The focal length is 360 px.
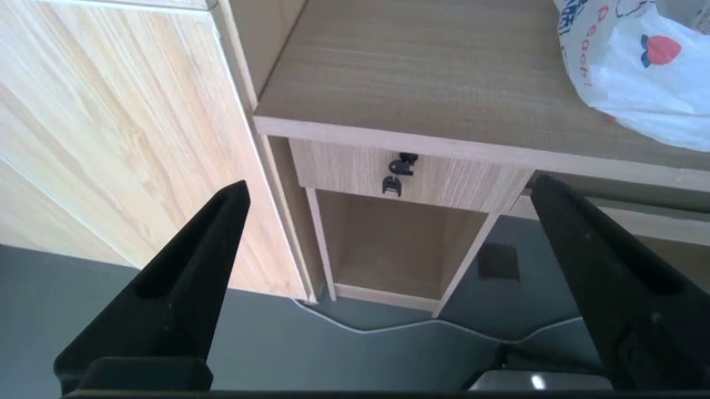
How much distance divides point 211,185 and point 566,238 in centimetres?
48.6

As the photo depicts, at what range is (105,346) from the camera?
0.072 m

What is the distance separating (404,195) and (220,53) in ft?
0.848

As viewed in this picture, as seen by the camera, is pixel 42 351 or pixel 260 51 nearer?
pixel 260 51

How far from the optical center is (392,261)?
2.813 ft

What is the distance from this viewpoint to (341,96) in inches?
15.07

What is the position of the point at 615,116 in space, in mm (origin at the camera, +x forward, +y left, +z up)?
(337, -243, 83)

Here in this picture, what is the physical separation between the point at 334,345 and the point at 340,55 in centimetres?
68.1

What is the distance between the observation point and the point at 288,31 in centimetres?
43.9

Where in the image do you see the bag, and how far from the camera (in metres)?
[632,67], 0.296 metres

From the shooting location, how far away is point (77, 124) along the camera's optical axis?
0.446 metres

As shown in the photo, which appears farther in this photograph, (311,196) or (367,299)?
(367,299)

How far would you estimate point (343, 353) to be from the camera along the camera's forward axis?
0.862 metres

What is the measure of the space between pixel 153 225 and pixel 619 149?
71.9 centimetres

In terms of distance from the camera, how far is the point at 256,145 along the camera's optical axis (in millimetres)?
418

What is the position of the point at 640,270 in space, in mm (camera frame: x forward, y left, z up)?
(88, -69, -16)

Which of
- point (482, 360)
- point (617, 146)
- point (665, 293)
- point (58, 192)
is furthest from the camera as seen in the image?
point (482, 360)

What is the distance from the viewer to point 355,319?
904 mm
